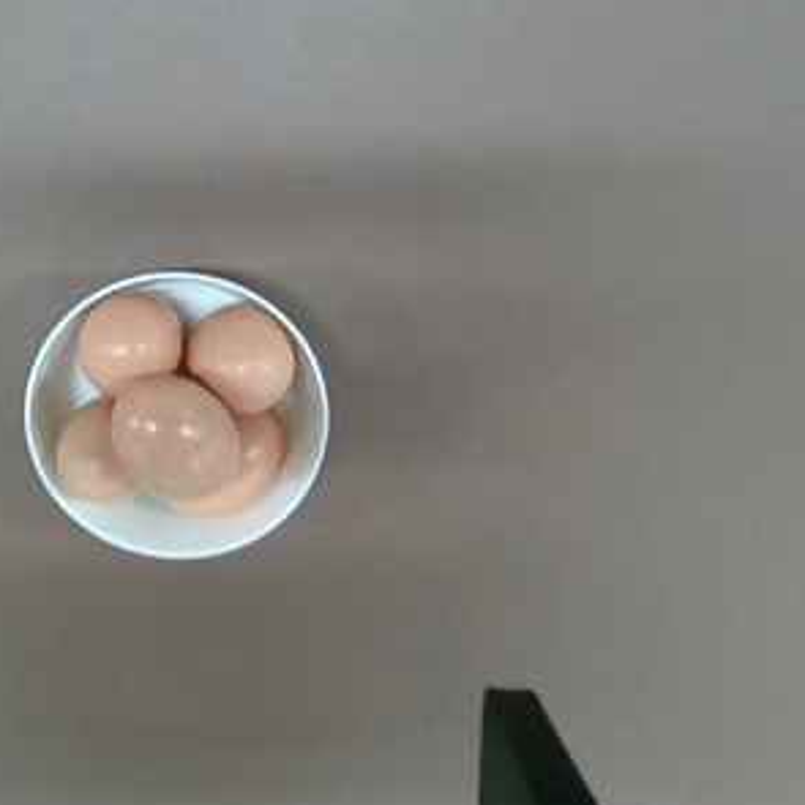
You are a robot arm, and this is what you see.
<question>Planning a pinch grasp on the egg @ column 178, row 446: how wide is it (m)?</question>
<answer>0.047 meters</answer>
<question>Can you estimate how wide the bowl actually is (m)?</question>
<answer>0.121 meters</answer>
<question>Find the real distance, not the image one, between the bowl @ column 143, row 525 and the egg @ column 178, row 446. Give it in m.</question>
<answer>0.057 meters</answer>
